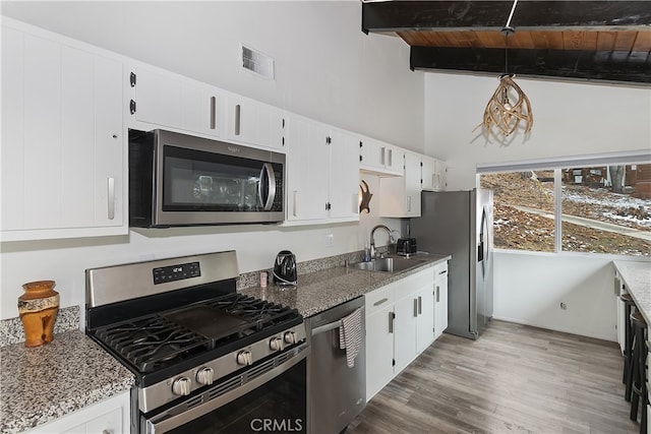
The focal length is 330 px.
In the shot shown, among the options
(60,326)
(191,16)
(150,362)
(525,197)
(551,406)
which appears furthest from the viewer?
(525,197)

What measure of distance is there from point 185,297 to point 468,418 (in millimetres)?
2190

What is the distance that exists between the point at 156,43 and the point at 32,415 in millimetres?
1841

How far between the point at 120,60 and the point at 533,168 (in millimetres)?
4579

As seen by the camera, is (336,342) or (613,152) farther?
(613,152)

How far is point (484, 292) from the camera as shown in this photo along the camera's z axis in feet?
13.5

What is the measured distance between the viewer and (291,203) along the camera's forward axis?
88.9 inches

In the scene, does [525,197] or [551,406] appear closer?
[551,406]

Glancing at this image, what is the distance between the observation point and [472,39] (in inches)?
145

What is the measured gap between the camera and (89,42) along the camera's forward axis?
1614 mm

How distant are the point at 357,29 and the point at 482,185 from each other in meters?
2.72

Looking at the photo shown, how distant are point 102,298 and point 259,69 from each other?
1.86 meters

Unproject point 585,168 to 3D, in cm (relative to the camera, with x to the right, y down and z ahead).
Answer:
(315, -59, 396)

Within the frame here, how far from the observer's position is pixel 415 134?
4.73m

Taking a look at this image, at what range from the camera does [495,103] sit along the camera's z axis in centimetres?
310

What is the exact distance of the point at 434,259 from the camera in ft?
11.7

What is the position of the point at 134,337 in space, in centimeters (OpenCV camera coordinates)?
(-82, 52, 141)

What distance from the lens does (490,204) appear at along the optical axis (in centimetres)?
430

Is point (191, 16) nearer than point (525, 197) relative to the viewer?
Yes

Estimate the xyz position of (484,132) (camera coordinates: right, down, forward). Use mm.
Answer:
(2182, -1157, 4488)

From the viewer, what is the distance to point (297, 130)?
2.30 metres

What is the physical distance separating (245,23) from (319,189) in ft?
4.33

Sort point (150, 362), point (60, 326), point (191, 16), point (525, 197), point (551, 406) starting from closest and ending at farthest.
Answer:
point (150, 362) < point (60, 326) < point (191, 16) < point (551, 406) < point (525, 197)
